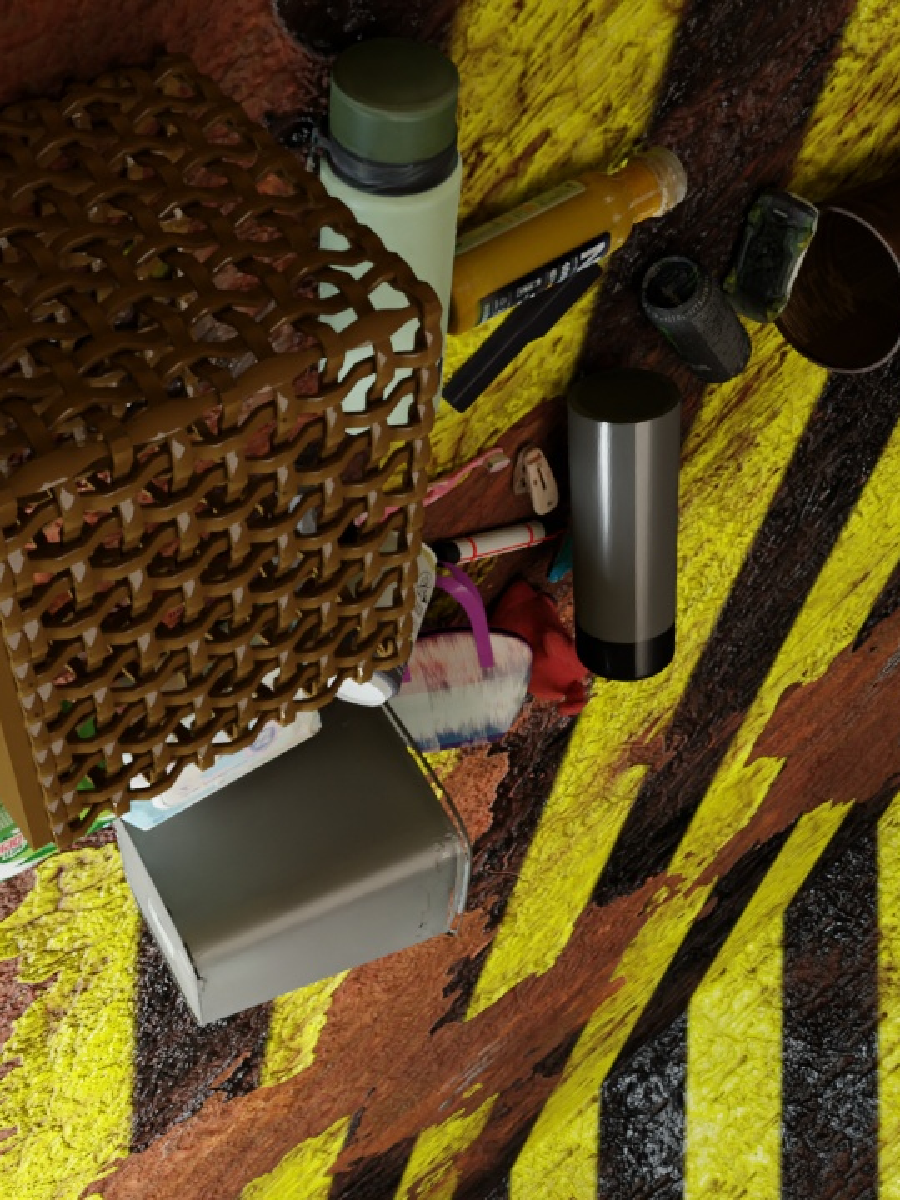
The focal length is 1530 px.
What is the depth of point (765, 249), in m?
1.121
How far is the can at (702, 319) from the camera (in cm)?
113.0
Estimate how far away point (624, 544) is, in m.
1.146
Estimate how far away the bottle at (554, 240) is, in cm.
95.4
